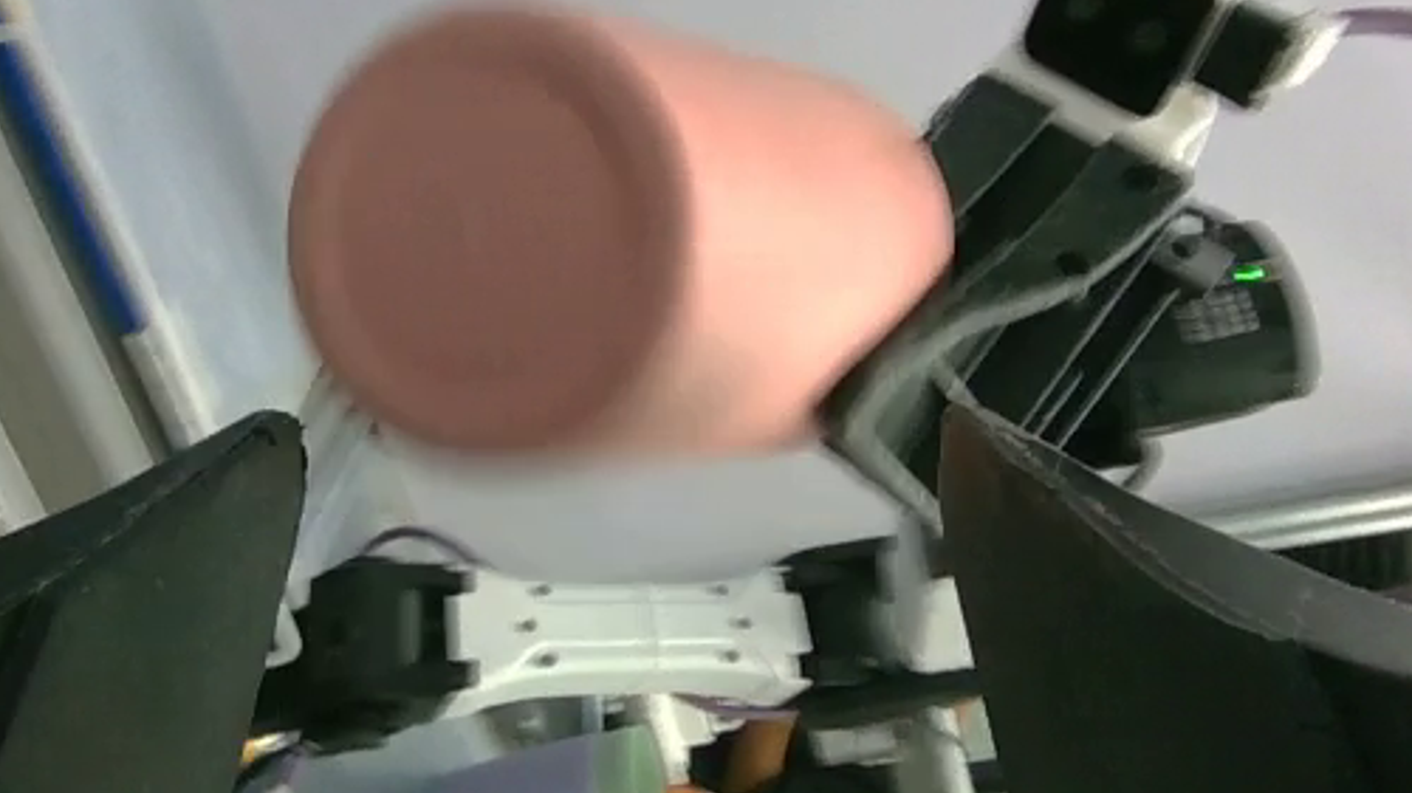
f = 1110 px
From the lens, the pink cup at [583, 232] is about 13.8 centimeters away.
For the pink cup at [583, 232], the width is 5.7 centimeters.
